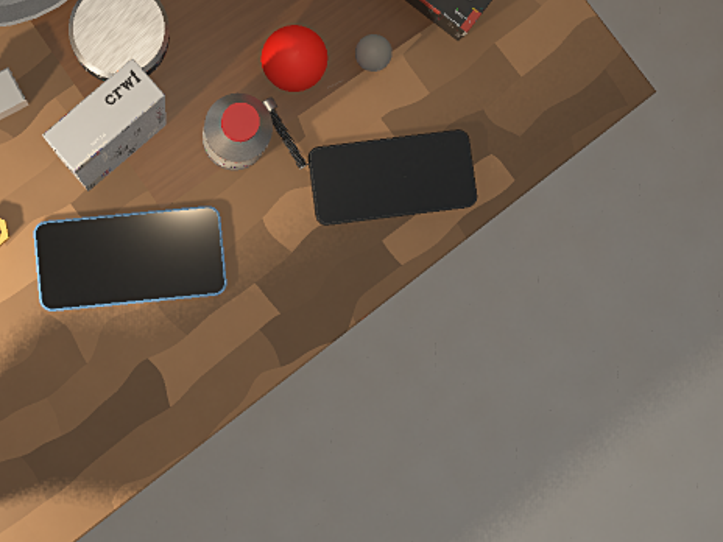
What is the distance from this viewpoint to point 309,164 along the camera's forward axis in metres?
1.22

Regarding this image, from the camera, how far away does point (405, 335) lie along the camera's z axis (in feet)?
6.59

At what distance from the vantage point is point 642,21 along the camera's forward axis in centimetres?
206.6

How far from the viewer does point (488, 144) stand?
4.078ft

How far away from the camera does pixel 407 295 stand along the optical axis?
200.9cm

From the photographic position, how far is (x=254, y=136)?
44.03 inches

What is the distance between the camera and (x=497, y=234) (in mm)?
2029

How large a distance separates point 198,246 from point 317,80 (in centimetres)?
17.4

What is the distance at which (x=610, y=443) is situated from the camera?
2042 millimetres

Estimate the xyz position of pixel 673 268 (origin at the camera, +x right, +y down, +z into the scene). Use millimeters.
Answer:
(448, -4, 2062)

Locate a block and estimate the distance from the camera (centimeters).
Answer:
[2, 94], 115.7 centimeters

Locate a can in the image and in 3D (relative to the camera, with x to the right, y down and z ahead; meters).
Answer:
(119, 28), at (-0.203, -0.204, 1.168)

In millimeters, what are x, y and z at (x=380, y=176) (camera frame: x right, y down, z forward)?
(17, -82, 1221)
